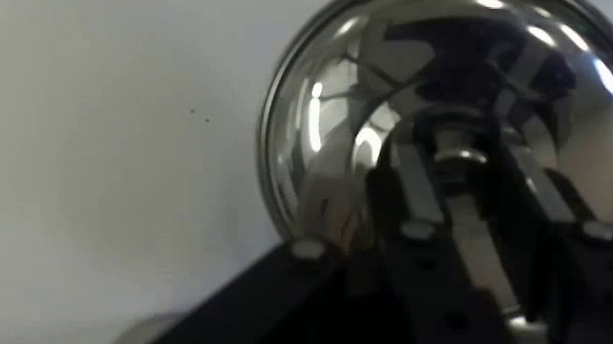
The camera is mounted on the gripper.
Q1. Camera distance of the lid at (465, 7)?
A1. 18.0 cm

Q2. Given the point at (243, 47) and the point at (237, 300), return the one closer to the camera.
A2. The point at (237, 300)

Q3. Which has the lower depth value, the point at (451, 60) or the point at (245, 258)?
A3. The point at (451, 60)

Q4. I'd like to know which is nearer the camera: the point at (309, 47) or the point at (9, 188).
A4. The point at (309, 47)

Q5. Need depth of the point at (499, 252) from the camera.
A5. 15.9 cm

